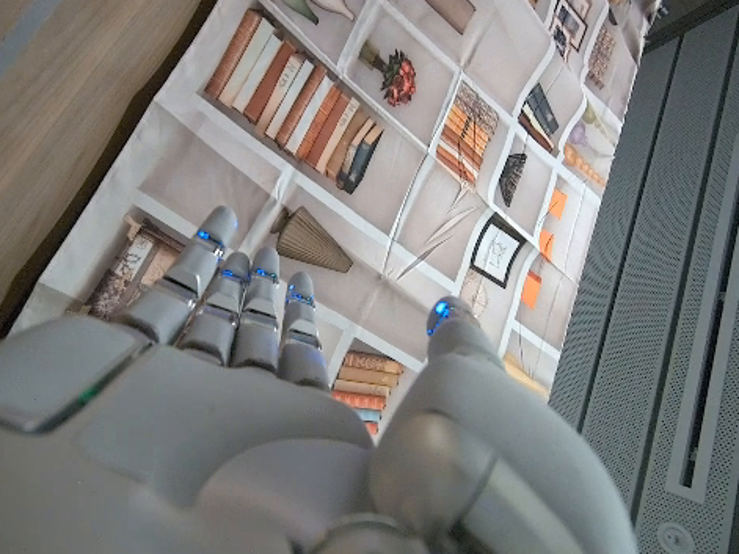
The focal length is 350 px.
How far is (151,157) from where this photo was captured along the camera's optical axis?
0.410 m

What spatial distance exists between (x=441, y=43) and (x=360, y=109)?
0.233 metres

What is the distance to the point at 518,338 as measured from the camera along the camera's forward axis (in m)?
0.724

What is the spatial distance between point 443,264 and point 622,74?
0.695 meters

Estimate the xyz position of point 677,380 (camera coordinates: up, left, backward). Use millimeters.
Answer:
(-305, -957, -1239)

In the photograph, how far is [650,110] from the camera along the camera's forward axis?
177.5 centimetres

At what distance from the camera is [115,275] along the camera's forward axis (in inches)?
15.23

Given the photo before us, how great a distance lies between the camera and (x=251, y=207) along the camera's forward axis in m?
0.480

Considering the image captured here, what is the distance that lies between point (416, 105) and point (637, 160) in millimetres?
1519

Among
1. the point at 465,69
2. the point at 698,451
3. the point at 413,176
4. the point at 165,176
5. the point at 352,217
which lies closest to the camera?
the point at 165,176

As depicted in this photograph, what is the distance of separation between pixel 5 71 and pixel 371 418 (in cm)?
55.4

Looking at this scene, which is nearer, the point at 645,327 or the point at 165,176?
the point at 165,176

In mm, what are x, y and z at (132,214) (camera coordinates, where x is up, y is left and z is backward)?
(73, 300, -403)

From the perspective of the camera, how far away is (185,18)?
0.433 metres

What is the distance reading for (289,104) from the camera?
51.2cm

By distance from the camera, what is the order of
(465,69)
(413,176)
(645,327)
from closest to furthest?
1. (413,176)
2. (465,69)
3. (645,327)

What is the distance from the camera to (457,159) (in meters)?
0.668

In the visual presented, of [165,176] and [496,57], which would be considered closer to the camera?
[165,176]

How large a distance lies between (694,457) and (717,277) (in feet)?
1.814

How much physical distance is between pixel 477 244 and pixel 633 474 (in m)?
1.001

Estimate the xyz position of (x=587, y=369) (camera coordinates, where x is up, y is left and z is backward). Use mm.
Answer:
(-320, -794, -1410)

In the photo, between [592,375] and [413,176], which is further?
[592,375]

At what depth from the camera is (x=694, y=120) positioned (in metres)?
1.624
